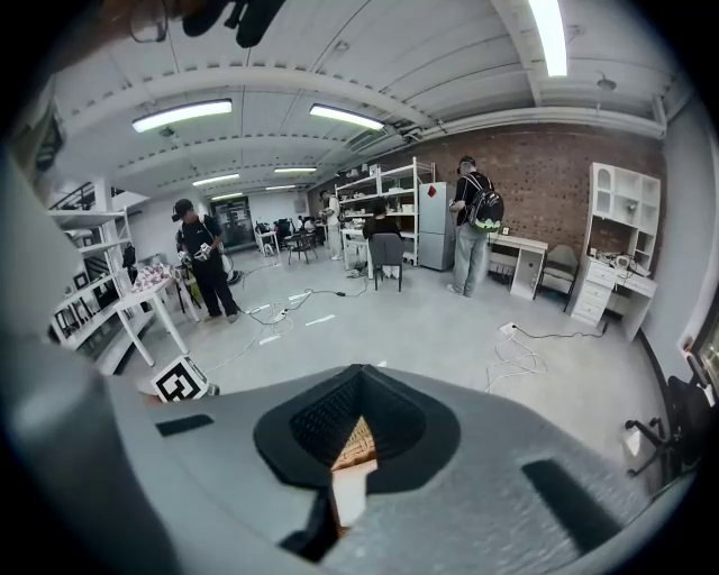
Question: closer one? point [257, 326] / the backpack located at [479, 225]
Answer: the backpack located at [479, 225]

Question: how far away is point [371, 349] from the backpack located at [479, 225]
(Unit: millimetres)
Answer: 1629 millimetres

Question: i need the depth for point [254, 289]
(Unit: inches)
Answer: 113.0 inches

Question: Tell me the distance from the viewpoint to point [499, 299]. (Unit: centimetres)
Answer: 187.5 centimetres

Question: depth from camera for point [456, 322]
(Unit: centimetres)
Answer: 159.1 centimetres

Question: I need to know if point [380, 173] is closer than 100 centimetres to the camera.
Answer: nope

